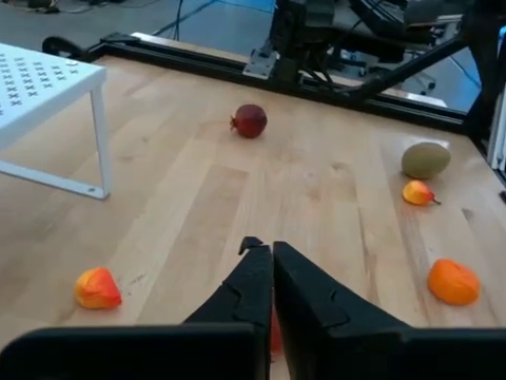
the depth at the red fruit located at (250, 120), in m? 0.487 m
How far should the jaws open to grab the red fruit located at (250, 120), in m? 0.045 m
